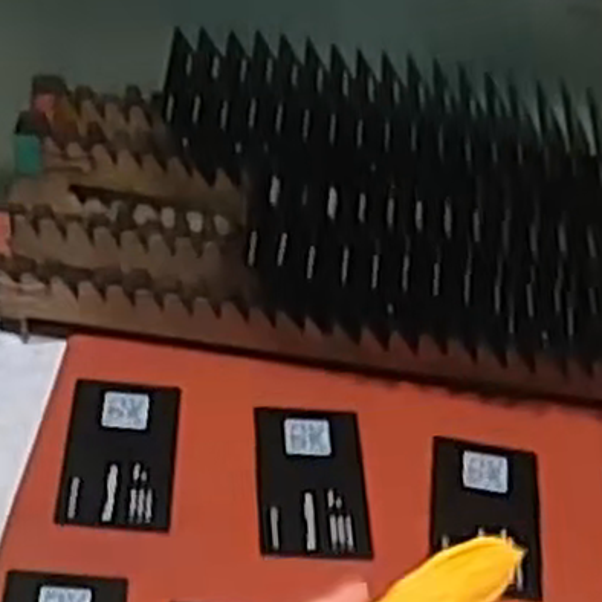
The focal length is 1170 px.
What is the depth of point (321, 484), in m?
0.532
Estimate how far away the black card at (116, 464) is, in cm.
53.2
